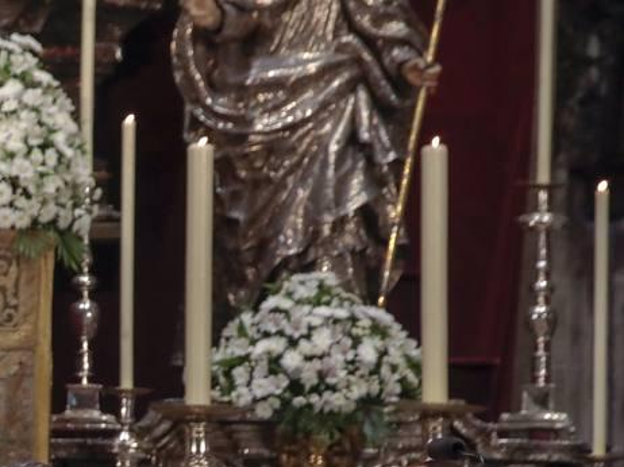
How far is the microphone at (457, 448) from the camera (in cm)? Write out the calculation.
Opposite edges: (425, 453), (481, 457)
Physical span across the line of sight ~ 13.6 cm
Span in pixels = sqrt((481 - 425)**2 + (457 - 453)**2) = 56 px
Focal length ~ 5470 px
Depth = focal length * physical span / span in pixels = 5470 * 13.6 / 56 = 1328.4 cm
